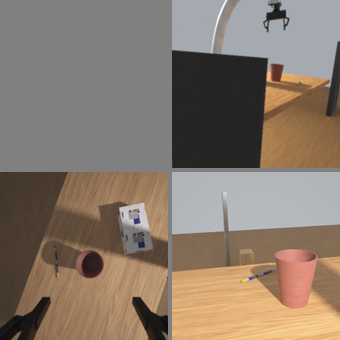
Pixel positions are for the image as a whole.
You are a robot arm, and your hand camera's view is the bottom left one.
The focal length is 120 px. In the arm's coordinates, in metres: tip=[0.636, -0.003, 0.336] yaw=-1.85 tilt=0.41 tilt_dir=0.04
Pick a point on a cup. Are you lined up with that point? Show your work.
Cup: pixel (89, 264)
Where the gripper would land: (102, 277)
Gap right in the image ≈ -0.049 m
Gap up in the image ≈ 0.052 m
Image right, in the arm's axes = (cos(yaw), sin(yaw)) = (cos(-1.85), sin(-1.85)) = (-0.276, -0.961)
Image up, in the arm's axes = (-sin(yaw), cos(yaw)) = (0.961, -0.276)
Move = gap right × image right + gap up × image up = -0.049 × (-0.276, -0.961) + 0.052 × (0.961, -0.276) = (0.063, 0.033) m
New position = tip + move = (0.636, -0.003) + (0.063, 0.033) = (0.699, 0.030) m
Distance to move = √(0.063² + 0.033²) = 0.071 m
Lined up (within 0.02 m)? 0.071 ≥ 0.02, so no
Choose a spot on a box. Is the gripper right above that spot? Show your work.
Box: pixel (134, 229)
Where the gripper would land: (102, 277)
Gap right in the image ≈ 0.115 m
Gap up in the image ≈ 0.171 m
Image right, in the arm's axes = (cos(yaw), sin(yaw)) = (cos(-1.85), sin(-1.85)) = (-0.276, -0.961)
Image up, in the arm's axes = (-sin(yaw), cos(yaw)) = (0.961, -0.276)
Move = gap right × image right + gap up × image up = 0.115 × (-0.276, -0.961) + 0.171 × (0.961, -0.276) = (0.133, -0.158) m
New position = tip + move = (0.636, -0.003) + (0.133, -0.158) = (0.769, -0.161) m
Distance to move = √(0.133² + (-0.158)²) = 0.207 m
Lined up (within 0.02 m)? 0.207 ≥ 0.02, so no
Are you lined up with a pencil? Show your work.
Pencil: pixel (56, 261)
Where the gripper would land: (102, 277)
Gap right in the image ≈ -0.189 m
Gap up in the image ≈ 0.063 m
Image right, in the arm's axes = (cos(yaw), sin(yaw)) = (cos(-1.85), sin(-1.85)) = (-0.276, -0.961)
Image up, in the arm's axes = (-sin(yaw), cos(yaw)) = (0.961, -0.276)
Move = gap right × image right + gap up × image up = -0.189 × (-0.276, -0.961) + 0.063 × (0.961, -0.276) = (0.113, 0.164) m
New position = tip + move = (0.636, -0.003) + (0.113, 0.164) = (0.749, 0.161) m
Distance to move = √(0.113² + 0.164²) = 0.199 m
Lined up (within 0.02 m)? 0.199 ≥ 0.02, so no
